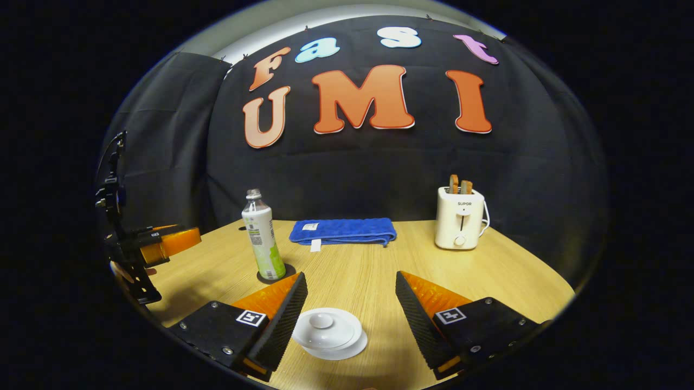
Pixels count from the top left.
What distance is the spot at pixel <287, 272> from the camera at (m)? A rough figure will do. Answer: 0.35 meters from the camera.
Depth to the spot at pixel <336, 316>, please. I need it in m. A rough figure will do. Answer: 0.16 meters from the camera.
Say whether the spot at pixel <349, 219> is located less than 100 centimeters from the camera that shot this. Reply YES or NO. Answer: YES
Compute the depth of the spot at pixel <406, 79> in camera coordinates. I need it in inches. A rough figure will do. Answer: Somewhere near 18 inches.
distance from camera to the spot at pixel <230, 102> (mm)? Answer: About 651 millimeters from the camera.
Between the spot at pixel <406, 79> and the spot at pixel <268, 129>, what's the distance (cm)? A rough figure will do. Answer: Roughly 61 centimeters.
